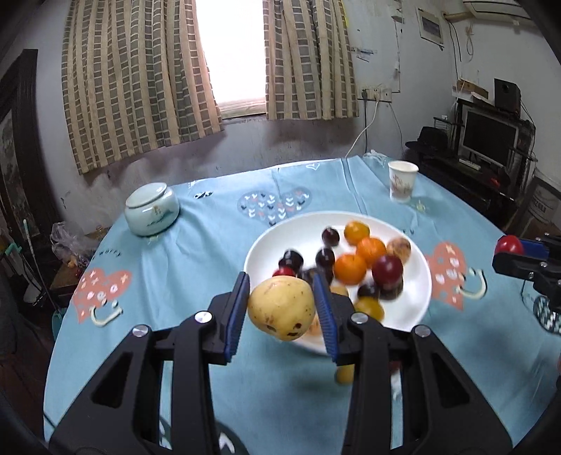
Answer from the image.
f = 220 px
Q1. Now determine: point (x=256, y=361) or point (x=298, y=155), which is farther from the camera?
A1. Point (x=298, y=155) is the more distant one.

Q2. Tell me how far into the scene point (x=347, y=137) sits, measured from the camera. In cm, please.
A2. Estimated at 110.3 centimetres.

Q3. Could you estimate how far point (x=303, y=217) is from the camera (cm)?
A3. Roughly 37.0 centimetres.

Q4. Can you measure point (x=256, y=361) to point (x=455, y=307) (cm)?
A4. Roughly 27.3 centimetres in a straight line.

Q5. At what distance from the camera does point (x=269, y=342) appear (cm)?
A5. About 22.0 centimetres.

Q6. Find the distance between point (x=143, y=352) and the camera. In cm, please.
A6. That's 5.3 centimetres.

